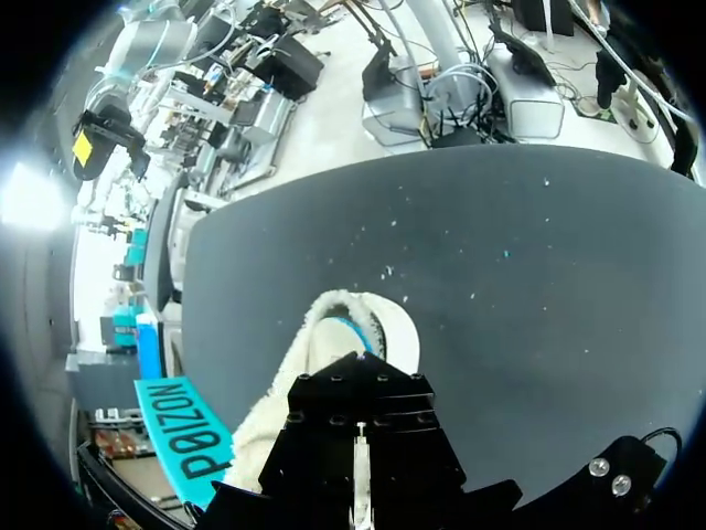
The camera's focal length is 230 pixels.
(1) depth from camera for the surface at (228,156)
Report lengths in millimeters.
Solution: Approx. 1737 millimeters
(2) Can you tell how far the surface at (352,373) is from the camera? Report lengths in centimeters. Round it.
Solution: Approx. 9 centimeters
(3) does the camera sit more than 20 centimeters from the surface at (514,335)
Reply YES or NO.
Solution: NO
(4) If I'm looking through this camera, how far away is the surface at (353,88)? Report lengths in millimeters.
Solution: Approx. 1291 millimeters
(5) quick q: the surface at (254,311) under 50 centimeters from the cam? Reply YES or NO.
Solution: YES
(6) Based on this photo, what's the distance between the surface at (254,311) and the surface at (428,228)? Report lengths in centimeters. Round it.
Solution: Approx. 22 centimeters
